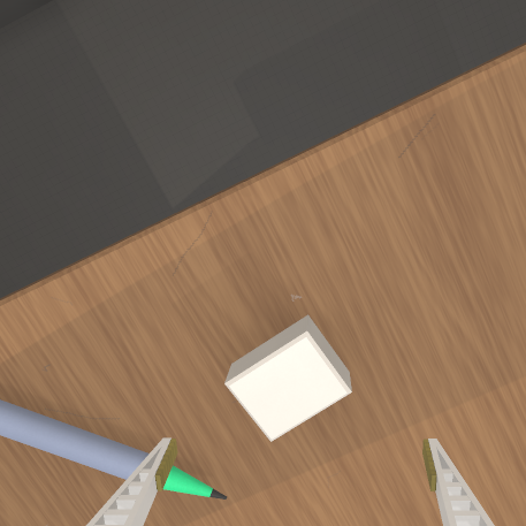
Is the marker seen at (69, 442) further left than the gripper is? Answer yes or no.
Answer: yes
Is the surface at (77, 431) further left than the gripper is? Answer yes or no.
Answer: yes
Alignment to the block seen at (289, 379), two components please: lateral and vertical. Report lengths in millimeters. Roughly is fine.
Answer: left by 6 and up by 4
